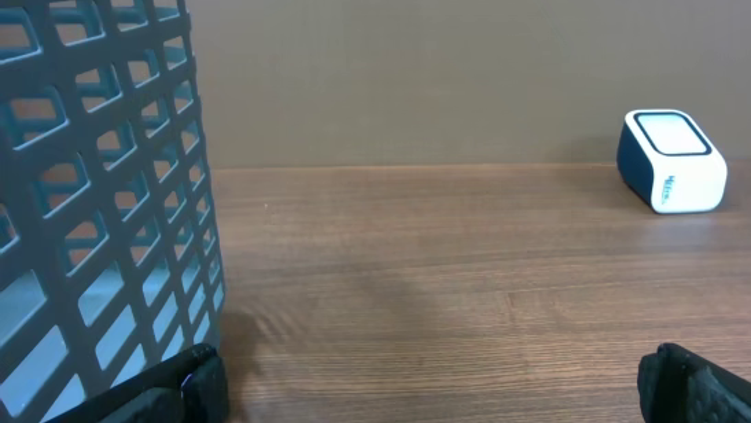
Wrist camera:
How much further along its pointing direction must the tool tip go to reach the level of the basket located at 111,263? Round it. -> Something like 3 in.
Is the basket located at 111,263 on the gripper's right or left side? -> Pretty sure it's left.
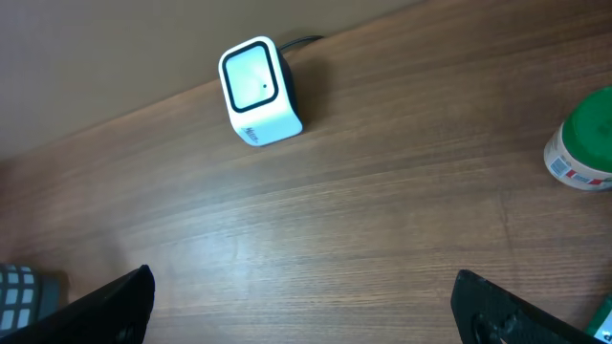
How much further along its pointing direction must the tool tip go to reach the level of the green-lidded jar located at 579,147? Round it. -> Something like 6 in.
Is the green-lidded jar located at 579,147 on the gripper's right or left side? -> Pretty sure it's right.
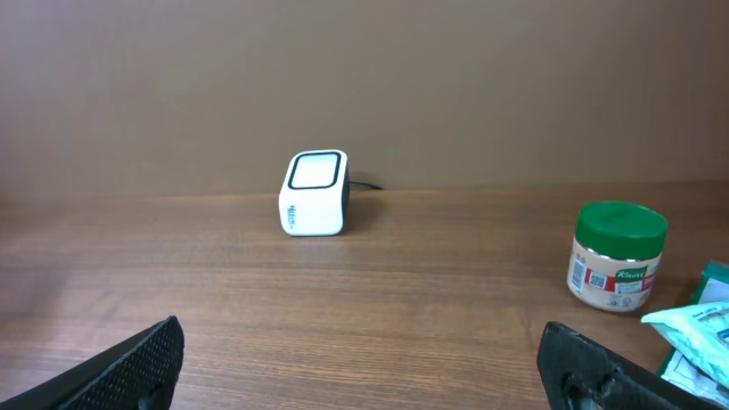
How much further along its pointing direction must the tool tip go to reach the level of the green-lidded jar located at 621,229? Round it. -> Something like 8 in.
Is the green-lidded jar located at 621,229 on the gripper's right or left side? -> Pretty sure it's right.
